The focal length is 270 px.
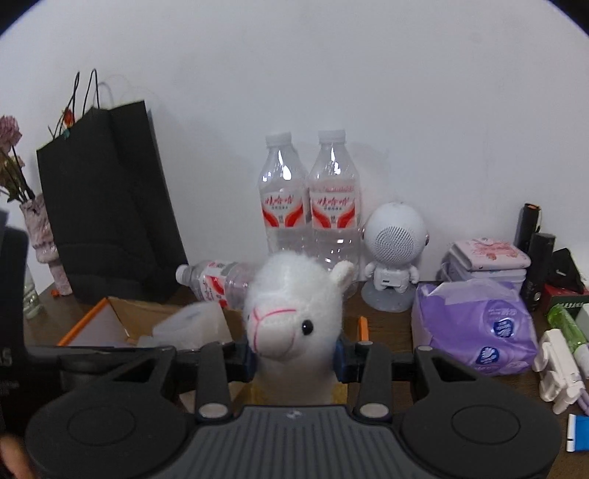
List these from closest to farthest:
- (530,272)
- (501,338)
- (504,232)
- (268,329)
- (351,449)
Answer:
1. (351,449)
2. (268,329)
3. (501,338)
4. (530,272)
5. (504,232)

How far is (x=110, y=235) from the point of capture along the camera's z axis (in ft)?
1.076

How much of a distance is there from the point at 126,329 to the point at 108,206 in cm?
17.3

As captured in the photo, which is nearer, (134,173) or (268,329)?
(268,329)

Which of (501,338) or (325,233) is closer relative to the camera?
(501,338)

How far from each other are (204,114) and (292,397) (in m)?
0.379

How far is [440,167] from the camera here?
1.020 feet

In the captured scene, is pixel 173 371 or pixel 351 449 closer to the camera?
pixel 351 449

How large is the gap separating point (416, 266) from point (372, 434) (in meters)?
0.383

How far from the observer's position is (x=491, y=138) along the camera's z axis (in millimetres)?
269

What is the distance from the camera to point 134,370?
0.073 m

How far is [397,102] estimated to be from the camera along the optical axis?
0.282m

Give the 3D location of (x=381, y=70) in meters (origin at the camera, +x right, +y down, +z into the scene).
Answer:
(0.107, -0.242, 0.266)

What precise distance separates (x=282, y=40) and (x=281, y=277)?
0.333m

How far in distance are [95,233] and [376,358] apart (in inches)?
16.75

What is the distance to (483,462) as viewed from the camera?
0.108ft

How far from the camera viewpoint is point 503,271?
0.270 metres

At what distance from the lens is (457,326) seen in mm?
224

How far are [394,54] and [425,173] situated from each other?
16.5 cm

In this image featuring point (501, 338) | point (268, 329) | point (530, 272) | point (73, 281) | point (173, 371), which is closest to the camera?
point (173, 371)

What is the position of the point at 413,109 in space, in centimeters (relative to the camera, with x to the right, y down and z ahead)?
(14.9, -19.7, 28.2)

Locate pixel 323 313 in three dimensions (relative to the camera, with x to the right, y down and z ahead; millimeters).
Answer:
(11, 20, 113)

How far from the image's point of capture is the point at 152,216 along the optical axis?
1.254 ft
